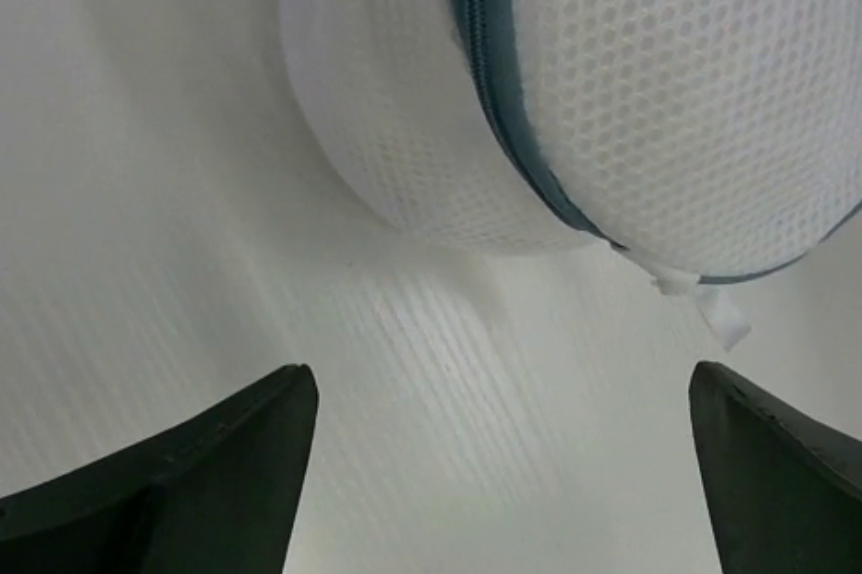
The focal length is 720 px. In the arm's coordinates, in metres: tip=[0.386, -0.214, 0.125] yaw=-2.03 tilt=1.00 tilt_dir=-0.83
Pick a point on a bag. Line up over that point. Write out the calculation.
Bag: at (656, 50)
Going straight down, the gripper lands at: (349, 358)
Error right in the picture ~ 0.026 m
Error up in the picture ~ 0.067 m
Picture right, in the arm's axes = (cos(yaw), sin(yaw)) = (cos(-2.03), sin(-2.03)) = (-0.443, -0.896)
Picture up, in the arm's axes = (-sin(yaw), cos(yaw)) = (0.896, -0.443)
Move = error right * picture right + error up * picture up = 0.026 * (-0.443, -0.896) + 0.067 * (0.896, -0.443) = (0.049, -0.053) m
Goal = tip + move = (0.386, -0.214) + (0.049, -0.053) = (0.435, -0.267) m
Length of the move = sqrt(0.049**2 + (-0.053)**2) = 0.072 m
Lined up before moving (within 0.02 m)? 0.072 >= 0.02, so no
